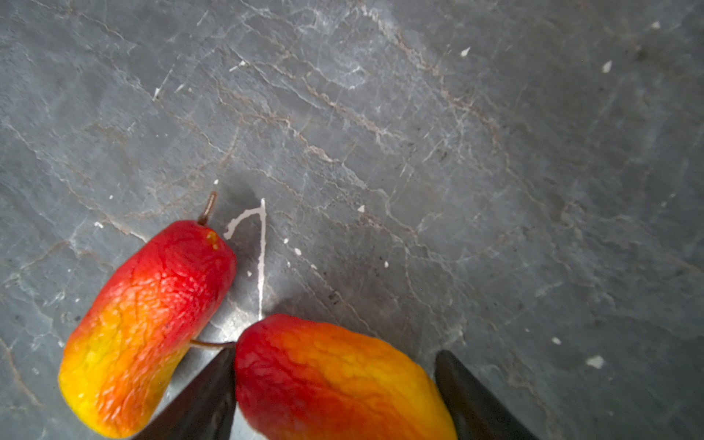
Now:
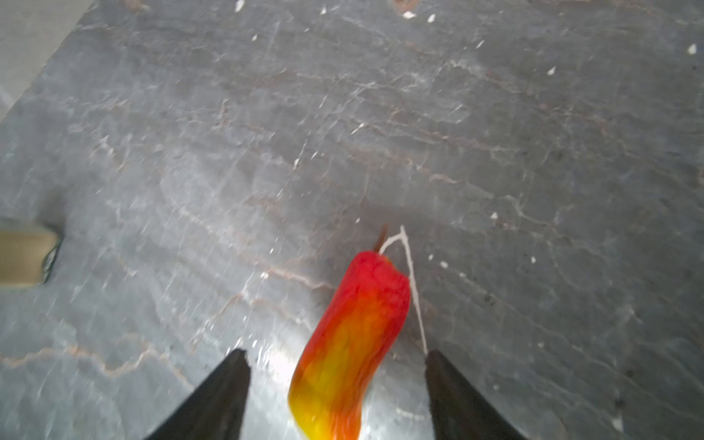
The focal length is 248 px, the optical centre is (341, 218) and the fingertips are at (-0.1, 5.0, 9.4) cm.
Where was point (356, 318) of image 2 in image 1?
[131, 300]
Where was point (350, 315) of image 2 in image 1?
[127, 295]
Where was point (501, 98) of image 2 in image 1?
[403, 71]
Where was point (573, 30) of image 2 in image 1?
[501, 7]
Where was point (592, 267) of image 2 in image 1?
[439, 282]
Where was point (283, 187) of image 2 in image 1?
[136, 120]
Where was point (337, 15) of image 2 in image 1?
out of view
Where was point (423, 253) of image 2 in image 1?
[279, 234]
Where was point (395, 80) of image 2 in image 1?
[293, 14]
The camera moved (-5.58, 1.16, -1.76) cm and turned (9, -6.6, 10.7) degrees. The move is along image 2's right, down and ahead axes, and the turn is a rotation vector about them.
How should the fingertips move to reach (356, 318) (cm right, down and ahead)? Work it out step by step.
Same point in image 1: (131, 300)
Lens distortion: small
Without the rotation = (131, 300) rotated by (-9, 6.6, -10.7) degrees = (184, 372)
Disparity in x = 184 - 356 = -172 px
Pixels from centre = 184 - 341 = -157 px
Depth = (focal length × move right - pixels from centre × move ahead) / disparity = (248 × (-5.58) - (-157) × (-1.76)) / (-172) = (-1383.84 - 276.32) / (-172) = -1660.16 / (-172) = 9.7 cm
Right of the camera ≈ 0.6 cm
Down from the camera ≈ 3.6 cm
Offset = (right, down, depth) - fingertips = (0.6, 3.6, 9.7) - (-0.1, 5.0, 9.4) = (0.7, -1.4, 0.3) cm
Would the fingertips close on that exact spot? maybe
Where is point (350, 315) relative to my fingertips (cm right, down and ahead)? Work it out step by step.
Same point in image 1: (127, 295)
Lens distortion: small
Without the rotation = (127, 295) rotated by (-9, 6.6, -10.7) degrees = (180, 368)
Disparity in x = 180 - 350 = -170 px
Pixels from centre = 180 - 341 = -161 px
Depth = (focal length × move right - pixels from centre × move ahead) / disparity = (248 × (-5.58) - (-161) × (-1.76)) / (-170) = (-1383.84 - 283.36) / (-170) = -1667.2 / (-170) = 9.8 cm
Right of the camera ≈ 0.4 cm
Down from the camera ≈ 3.6 cm
Offset = (right, down, depth) - fingertips = (0.4, 3.6, 9.8) - (-0.1, 5.0, 9.4) = (0.5, -1.4, 0.4) cm
Would the fingertips close on that exact spot? maybe
